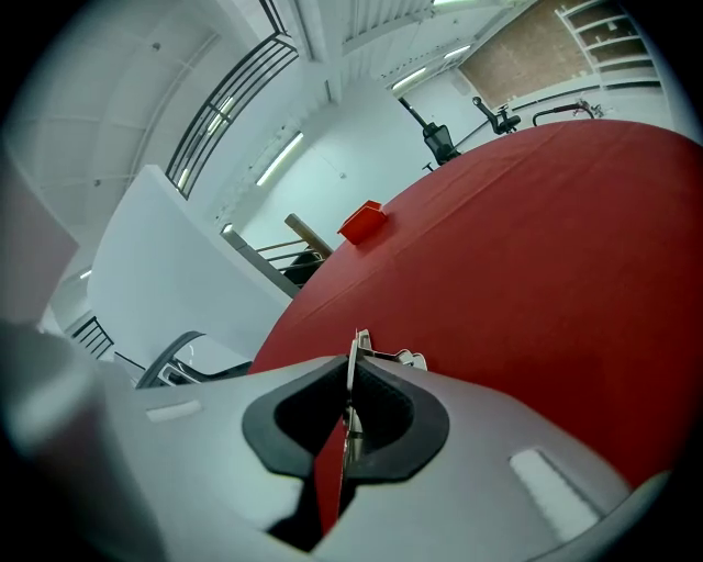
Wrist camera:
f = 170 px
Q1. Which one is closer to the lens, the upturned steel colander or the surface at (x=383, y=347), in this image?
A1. no upturned steel colander in view

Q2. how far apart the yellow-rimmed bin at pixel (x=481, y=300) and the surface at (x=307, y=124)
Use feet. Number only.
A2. not in view

Q3. Find a small red box and give the pixel.
A3. (x=361, y=221)

